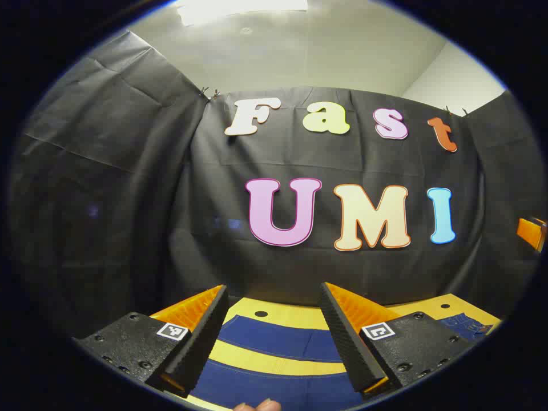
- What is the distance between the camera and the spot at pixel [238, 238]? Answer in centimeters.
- 76.7 centimeters from the camera.
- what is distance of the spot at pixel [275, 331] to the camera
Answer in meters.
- About 0.480 meters.
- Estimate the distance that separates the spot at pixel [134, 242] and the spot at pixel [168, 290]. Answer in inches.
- About 14.7 inches, straight-line.
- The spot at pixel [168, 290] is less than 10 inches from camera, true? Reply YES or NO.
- NO
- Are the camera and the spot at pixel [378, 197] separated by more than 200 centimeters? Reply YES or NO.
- NO
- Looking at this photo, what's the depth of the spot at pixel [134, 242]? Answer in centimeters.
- The spot at pixel [134, 242] sits about 60.4 centimeters away.
